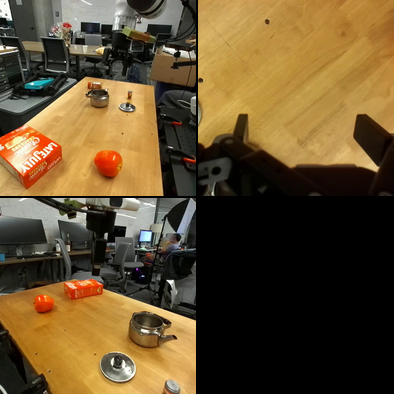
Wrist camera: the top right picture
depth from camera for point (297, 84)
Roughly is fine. Maybe 0.40m.
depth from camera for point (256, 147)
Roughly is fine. Maybe 0.40m.
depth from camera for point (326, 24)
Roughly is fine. Maybe 0.39m.
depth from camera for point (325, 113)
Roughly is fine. Maybe 0.43m.
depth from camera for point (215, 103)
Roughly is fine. Maybe 0.36m.
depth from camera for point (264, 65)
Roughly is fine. Maybe 0.37m.
